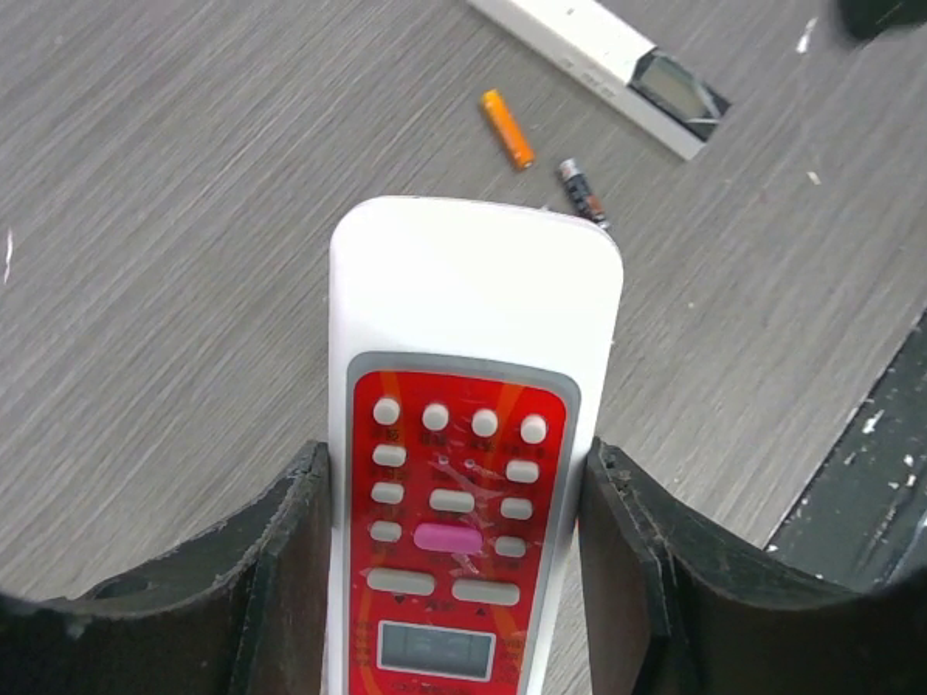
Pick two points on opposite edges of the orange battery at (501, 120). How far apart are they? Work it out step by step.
True size ≈ 4.5 cm
Edges: (485, 92), (527, 166)
Size in pixels = √((527 − 485)² + (166 − 92)²) = 85 px
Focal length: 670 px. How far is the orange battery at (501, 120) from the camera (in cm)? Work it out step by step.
Distance from the camera = focal length × true size / size in pixels = 670 × 4.5 / 85 = 35.5 cm
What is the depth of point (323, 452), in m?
0.135
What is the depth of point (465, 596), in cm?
14.3
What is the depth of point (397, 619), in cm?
14.8
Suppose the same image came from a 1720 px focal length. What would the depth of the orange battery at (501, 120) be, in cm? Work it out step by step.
Distance from the camera = focal length × true size / size in pixels = 1720 × 4.5 / 85 = 91.1 cm
